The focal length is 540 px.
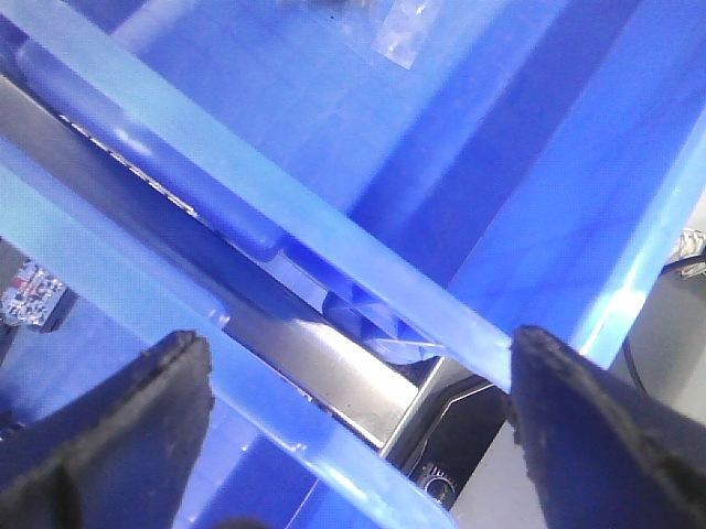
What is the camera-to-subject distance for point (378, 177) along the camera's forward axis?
1.155ft

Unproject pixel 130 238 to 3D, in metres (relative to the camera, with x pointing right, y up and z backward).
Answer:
(-0.073, 0.001, -0.178)

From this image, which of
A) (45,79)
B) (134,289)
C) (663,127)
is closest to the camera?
(134,289)

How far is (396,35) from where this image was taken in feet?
1.221

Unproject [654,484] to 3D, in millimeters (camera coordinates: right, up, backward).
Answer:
(38, -31, -69)

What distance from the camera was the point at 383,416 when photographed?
31.0cm

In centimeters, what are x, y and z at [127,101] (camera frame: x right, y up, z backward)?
(-6.9, 4.2, -16.6)

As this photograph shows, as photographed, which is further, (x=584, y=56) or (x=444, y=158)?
(x=584, y=56)

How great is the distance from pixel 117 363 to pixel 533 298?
0.716 ft

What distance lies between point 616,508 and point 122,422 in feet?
0.232

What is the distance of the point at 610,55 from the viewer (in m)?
0.400

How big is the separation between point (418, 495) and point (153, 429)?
0.100 m

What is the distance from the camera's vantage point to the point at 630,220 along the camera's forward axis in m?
0.201

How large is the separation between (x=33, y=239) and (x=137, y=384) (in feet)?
0.300

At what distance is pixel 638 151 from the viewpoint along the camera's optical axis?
23.8 cm

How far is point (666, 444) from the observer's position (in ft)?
0.225

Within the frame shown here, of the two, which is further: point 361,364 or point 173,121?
point 361,364

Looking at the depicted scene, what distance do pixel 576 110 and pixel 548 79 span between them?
3.2 cm

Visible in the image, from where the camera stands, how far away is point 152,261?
0.171 meters

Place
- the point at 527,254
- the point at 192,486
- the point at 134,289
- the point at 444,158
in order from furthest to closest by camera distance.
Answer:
the point at 444,158 → the point at 192,486 → the point at 527,254 → the point at 134,289

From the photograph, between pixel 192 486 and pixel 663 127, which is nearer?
pixel 663 127

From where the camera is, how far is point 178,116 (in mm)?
168

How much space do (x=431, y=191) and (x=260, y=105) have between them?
0.405 ft
